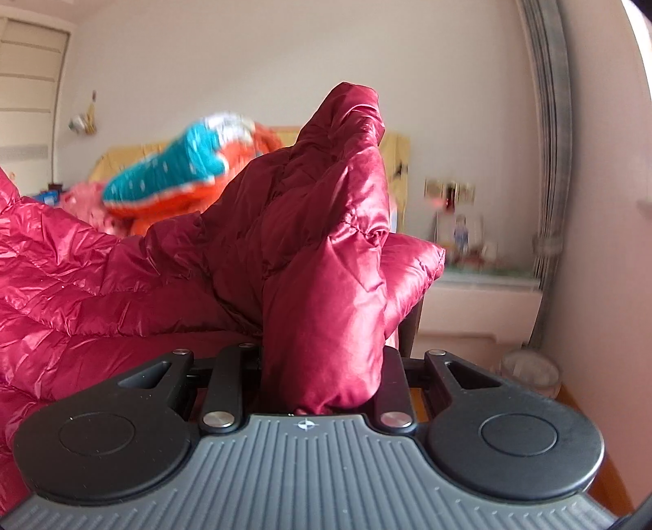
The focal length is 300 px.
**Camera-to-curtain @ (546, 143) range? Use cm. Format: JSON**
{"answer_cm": 93.0}

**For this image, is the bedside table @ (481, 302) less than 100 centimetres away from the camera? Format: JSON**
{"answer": true}

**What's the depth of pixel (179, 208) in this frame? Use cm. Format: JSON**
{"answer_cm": 81.1}

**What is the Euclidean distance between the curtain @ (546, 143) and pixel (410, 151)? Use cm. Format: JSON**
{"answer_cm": 63.9}

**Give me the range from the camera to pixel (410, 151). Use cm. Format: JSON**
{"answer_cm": 116.5}

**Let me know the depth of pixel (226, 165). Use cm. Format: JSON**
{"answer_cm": 81.7}

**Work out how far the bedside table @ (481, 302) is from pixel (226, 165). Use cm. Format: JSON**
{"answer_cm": 87.9}

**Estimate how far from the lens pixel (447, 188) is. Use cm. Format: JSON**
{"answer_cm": 116.4}

